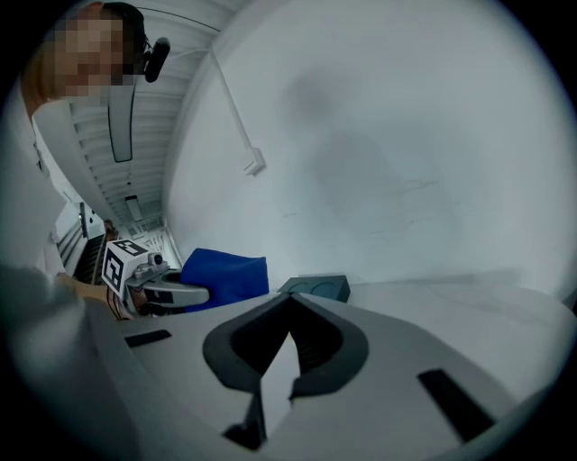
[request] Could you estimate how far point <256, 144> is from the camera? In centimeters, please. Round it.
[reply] Approximately 50 centimeters.
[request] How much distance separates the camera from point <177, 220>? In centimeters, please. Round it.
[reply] Approximately 169 centimeters.
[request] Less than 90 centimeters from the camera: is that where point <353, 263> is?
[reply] Yes.
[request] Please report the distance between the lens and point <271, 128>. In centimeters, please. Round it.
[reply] Approximately 44 centimeters.
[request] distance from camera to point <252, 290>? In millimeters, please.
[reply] Approximately 185 millimeters.
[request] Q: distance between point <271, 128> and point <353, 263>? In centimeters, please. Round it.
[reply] Approximately 56 centimeters.
